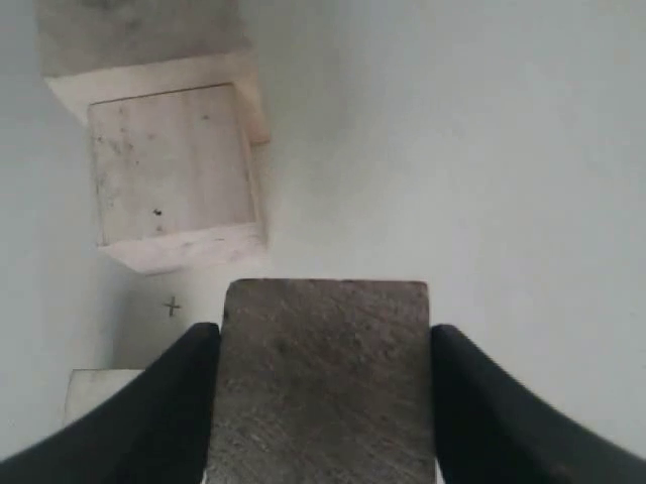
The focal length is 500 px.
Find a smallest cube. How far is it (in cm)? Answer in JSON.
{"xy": [176, 180], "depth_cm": 19.1}
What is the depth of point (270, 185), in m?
0.256
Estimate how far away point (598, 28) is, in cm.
28.7
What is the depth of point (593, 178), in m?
0.262
